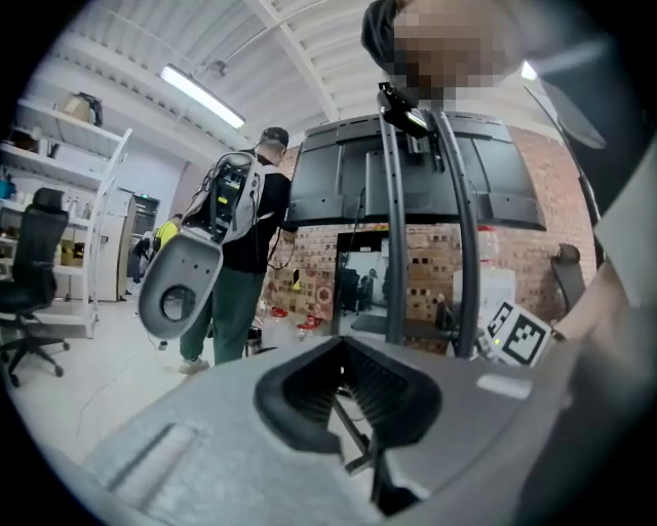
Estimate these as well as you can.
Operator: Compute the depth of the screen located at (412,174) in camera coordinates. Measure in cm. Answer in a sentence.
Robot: The distance between the lens and the screen located at (412,174) is 44.7 cm.
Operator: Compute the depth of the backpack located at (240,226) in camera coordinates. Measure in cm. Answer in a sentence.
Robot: The distance between the lens and the backpack located at (240,226) is 55.6 cm.
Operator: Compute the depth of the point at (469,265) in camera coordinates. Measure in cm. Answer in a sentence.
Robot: The distance between the lens and the point at (469,265) is 31.3 cm.
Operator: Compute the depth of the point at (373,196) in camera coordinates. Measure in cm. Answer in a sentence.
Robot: The distance between the lens and the point at (373,196) is 50.5 cm.
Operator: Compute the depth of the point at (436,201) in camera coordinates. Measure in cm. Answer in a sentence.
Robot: The distance between the lens and the point at (436,201) is 39.9 cm.
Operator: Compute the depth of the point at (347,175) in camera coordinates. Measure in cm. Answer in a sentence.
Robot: The distance between the lens and the point at (347,175) is 59.0 cm.
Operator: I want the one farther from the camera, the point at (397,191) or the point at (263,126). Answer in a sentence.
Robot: Seen from the camera, of the point at (397,191) and the point at (263,126) the further one is the point at (263,126).
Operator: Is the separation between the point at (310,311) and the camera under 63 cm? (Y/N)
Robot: N
